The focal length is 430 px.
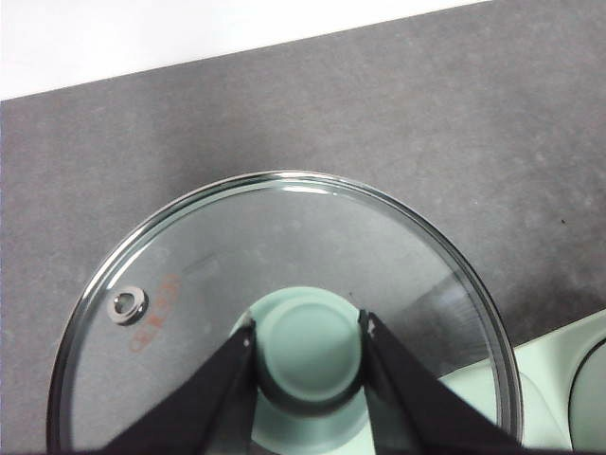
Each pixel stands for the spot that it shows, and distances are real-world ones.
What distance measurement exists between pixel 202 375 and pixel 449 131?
41.8 cm

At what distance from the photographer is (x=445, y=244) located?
7.05 inches

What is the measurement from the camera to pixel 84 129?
41.1 centimetres

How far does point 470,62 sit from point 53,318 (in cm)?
48.8

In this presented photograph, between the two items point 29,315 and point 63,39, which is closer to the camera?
point 29,315

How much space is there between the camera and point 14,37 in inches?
14.13

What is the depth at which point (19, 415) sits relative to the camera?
308 millimetres

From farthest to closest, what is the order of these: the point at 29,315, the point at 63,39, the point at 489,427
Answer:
the point at 63,39
the point at 29,315
the point at 489,427

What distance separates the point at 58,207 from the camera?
37.6 centimetres

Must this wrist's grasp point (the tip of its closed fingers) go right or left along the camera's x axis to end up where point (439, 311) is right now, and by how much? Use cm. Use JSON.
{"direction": "right", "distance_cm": 5.2}

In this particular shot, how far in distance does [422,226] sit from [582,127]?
0.389 meters

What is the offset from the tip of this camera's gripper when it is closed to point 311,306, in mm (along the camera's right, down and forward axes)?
(-1, -9, -12)

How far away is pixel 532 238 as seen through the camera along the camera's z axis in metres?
0.405

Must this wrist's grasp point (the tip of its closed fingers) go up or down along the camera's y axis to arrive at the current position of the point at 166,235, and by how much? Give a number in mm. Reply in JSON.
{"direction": "up", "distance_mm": 27}

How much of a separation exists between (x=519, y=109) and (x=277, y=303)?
17.67 inches

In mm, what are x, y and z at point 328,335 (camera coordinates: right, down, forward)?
(4, 27, 107)

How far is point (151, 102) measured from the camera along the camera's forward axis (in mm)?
431

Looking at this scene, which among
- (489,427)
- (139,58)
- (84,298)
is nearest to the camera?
(489,427)

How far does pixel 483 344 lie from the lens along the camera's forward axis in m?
0.165

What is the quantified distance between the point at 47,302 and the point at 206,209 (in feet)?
0.795

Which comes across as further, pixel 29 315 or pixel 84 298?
pixel 29 315

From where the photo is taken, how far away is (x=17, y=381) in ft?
1.040

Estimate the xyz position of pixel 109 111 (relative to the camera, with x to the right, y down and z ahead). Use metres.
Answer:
(-0.196, -0.114, 0.423)

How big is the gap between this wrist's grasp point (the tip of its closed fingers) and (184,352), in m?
0.062

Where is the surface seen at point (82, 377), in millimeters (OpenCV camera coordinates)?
(-80, 53, 152)

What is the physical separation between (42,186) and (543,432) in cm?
42.5

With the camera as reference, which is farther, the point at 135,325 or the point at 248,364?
the point at 135,325
